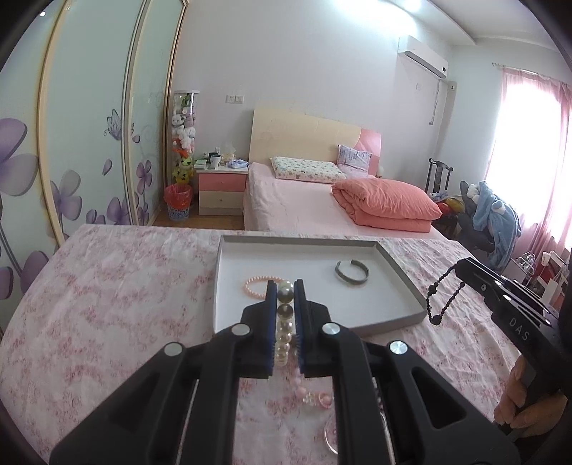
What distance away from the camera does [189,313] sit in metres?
0.262

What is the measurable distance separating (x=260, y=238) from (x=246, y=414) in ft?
0.960

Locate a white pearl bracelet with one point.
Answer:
(284,324)

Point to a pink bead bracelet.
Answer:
[256,286]

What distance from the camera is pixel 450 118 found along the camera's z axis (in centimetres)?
215.6

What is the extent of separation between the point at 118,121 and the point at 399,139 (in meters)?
2.902

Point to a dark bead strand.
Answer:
(442,297)

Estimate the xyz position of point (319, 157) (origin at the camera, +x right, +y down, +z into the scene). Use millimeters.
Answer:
(367, -801, 2209)

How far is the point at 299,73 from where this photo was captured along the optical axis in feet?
5.835

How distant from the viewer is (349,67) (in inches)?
70.98

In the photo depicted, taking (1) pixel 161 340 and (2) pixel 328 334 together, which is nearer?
(2) pixel 328 334

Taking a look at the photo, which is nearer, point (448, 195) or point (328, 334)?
point (328, 334)

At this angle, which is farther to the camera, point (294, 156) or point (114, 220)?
point (294, 156)

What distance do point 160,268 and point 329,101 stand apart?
2.304 meters

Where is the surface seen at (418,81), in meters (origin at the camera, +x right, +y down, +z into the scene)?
(1.737, -1.979, 1.944)

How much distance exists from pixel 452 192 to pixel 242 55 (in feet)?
9.775

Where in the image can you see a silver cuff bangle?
(352, 273)

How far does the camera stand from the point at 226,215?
204.2 centimetres

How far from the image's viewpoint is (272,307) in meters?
0.097

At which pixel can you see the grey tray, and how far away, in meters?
(400, 275), 0.367 meters

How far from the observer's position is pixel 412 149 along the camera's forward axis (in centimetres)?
244.8

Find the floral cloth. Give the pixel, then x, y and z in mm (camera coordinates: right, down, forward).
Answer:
(118, 297), at (-248, 95, 248)

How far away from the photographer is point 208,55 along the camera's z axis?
59.09 inches
